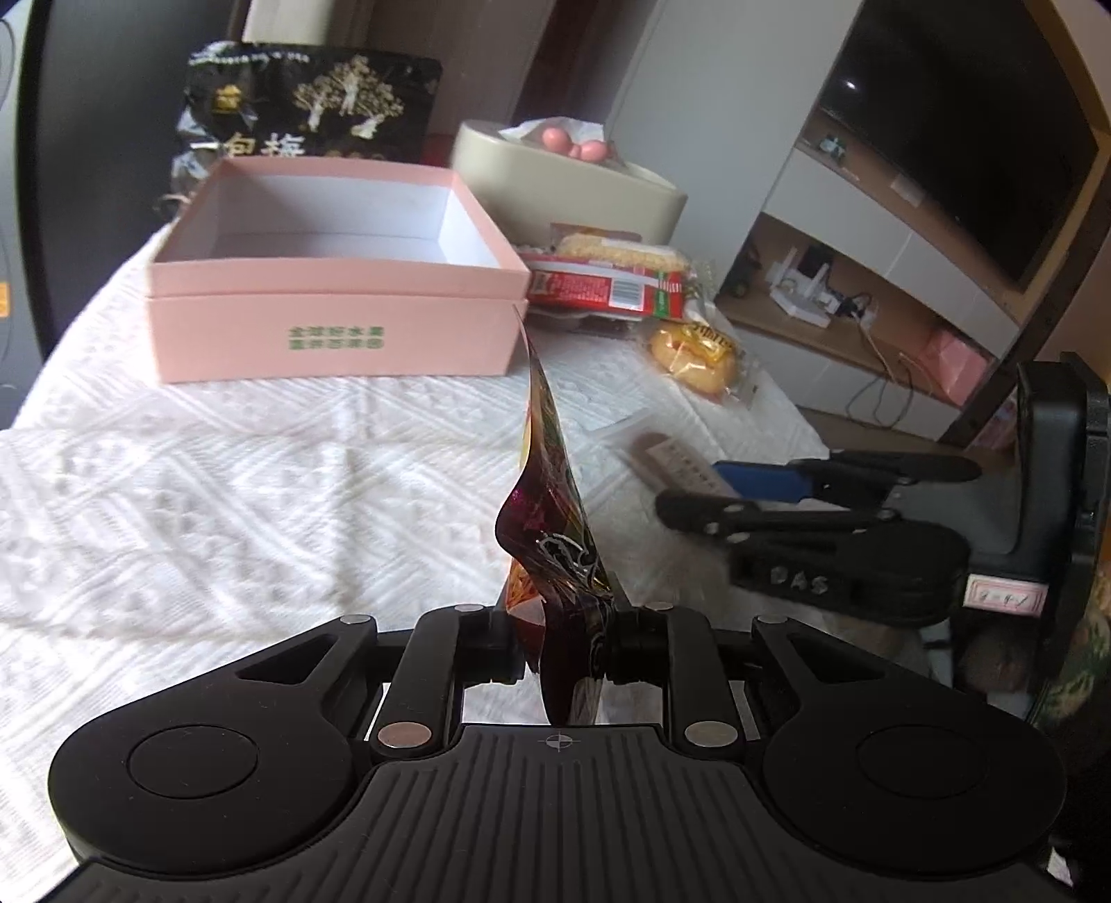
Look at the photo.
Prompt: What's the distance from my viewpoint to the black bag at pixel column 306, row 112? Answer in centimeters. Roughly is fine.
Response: I'd estimate 33 cm.

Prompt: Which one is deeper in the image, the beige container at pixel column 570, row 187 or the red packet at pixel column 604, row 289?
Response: The beige container lies farther out.

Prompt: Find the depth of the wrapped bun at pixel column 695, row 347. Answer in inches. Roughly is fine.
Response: It's 14 in away.

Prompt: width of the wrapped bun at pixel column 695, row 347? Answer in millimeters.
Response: 67 mm wide.

